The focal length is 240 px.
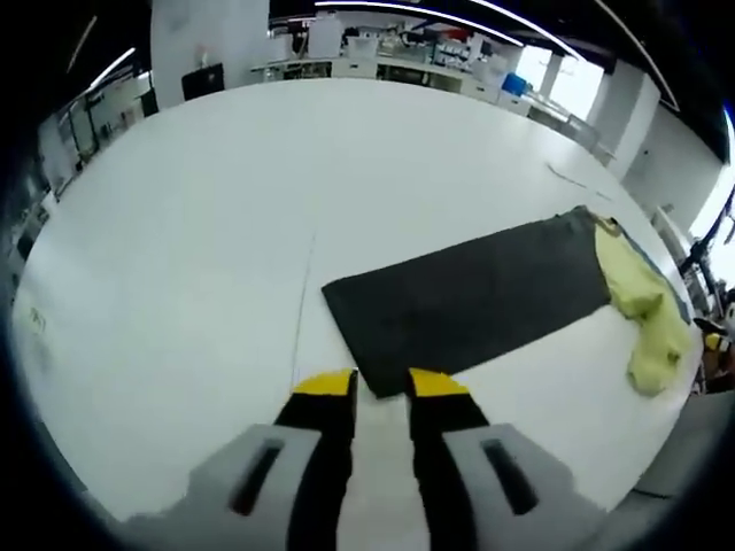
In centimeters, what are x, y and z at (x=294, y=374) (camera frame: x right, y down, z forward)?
(-5.2, 6.6, 13.4)

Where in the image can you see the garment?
(643, 316)

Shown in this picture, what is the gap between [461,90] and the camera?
1.688 m

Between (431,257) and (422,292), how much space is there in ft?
0.117

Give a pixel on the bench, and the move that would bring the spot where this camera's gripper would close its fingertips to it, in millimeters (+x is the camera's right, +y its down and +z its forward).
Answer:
[230,207], offset (-156, -116, 94)

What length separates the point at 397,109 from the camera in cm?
46.7

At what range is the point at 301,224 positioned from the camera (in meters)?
0.211

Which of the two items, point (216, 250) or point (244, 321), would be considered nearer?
point (244, 321)

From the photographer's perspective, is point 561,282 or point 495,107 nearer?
point 561,282

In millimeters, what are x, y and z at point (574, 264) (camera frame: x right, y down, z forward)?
(237, -5, 221)

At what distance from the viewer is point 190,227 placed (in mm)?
197

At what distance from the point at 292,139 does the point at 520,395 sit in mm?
422

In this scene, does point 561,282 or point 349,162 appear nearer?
point 561,282

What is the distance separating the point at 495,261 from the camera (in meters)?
0.207

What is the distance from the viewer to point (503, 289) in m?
0.189

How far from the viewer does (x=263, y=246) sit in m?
0.192

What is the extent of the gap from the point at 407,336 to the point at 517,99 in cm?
266.7

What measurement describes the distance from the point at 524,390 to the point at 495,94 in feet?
8.337

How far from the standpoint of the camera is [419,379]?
0.103 metres
